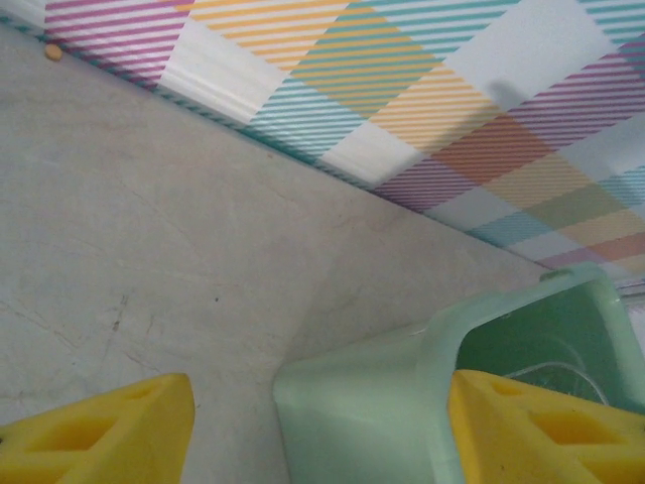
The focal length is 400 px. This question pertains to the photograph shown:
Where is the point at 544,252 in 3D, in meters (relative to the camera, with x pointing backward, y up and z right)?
(-0.621, -0.015, 0.361)

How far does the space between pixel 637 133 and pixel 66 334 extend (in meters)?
0.503

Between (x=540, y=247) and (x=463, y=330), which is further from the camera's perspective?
(x=540, y=247)

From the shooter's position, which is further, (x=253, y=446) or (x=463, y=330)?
(x=253, y=446)

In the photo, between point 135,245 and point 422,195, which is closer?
point 135,245

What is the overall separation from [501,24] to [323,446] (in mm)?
314

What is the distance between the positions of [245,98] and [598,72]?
29.1cm

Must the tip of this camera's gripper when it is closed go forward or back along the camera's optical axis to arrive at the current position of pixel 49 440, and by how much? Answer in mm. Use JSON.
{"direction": "back", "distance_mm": 26}

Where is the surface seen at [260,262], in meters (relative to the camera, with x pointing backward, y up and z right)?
(-0.357, -0.017, -0.051)

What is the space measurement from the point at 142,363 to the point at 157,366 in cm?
1.1

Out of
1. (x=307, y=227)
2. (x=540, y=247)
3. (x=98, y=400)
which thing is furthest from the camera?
(x=540, y=247)

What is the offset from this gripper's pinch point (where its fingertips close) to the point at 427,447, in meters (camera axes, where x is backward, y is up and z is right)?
(-0.071, -0.050, 0.045)

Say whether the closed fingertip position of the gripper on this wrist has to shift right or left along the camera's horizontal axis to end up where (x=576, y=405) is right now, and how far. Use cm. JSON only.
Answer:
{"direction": "right", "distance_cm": 4.6}

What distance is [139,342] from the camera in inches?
11.11

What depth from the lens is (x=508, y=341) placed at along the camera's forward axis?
379 millimetres

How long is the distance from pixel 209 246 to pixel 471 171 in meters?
0.295

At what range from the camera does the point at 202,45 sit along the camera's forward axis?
312 millimetres

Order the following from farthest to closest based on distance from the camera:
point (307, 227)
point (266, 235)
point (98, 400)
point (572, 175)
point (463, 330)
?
point (572, 175)
point (307, 227)
point (266, 235)
point (463, 330)
point (98, 400)

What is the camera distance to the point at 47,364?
0.814 ft

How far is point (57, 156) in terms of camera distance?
0.933ft

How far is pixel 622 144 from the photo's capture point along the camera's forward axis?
0.380 metres

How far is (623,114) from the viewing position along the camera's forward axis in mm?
345

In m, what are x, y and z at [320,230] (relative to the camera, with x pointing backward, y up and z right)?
(-0.408, 0.013, 0.004)

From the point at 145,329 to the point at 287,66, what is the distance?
23.4 centimetres

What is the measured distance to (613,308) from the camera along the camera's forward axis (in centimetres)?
31.5

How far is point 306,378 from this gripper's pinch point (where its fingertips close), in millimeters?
196

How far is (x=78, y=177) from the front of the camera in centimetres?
28.8
